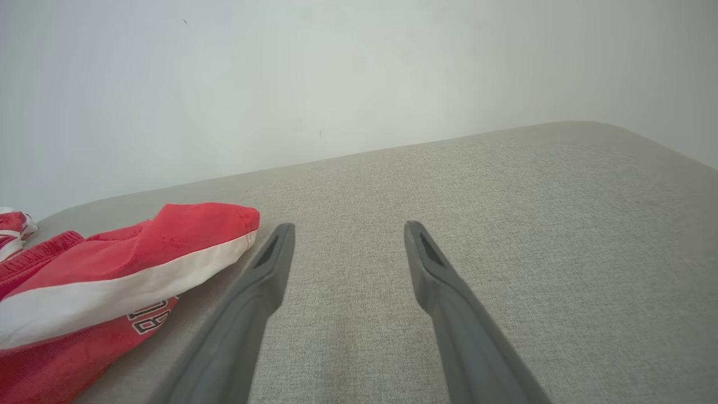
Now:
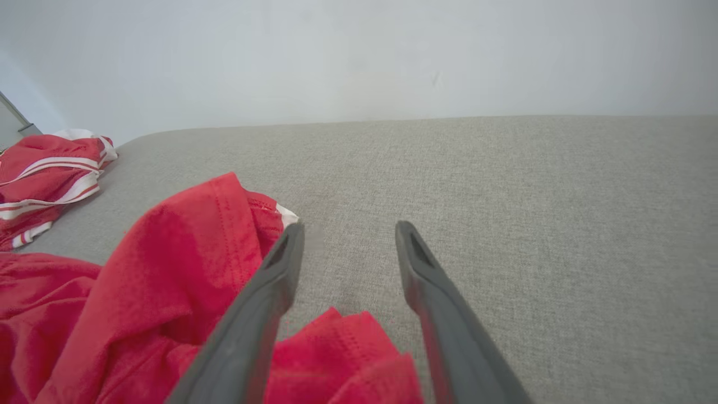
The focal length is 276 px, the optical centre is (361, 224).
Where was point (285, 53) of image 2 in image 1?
[195, 126]
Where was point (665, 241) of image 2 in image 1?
[420, 201]
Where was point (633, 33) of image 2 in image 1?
[438, 90]
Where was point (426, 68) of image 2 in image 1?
[309, 128]
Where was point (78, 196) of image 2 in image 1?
[5, 260]
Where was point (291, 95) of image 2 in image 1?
[204, 159]
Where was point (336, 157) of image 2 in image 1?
[235, 194]
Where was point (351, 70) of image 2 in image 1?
[252, 135]
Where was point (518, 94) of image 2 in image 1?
[378, 139]
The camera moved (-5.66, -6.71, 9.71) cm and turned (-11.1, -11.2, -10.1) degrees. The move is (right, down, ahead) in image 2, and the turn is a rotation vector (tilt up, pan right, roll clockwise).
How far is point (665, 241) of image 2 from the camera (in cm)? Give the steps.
In image 1: (420, 201)
Lens distortion: too large to triangulate
Estimated depth ≈ 15.0 cm
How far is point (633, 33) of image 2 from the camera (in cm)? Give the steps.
In image 1: (438, 90)
Lens distortion: too large to triangulate
Estimated depth ≈ 32.9 cm
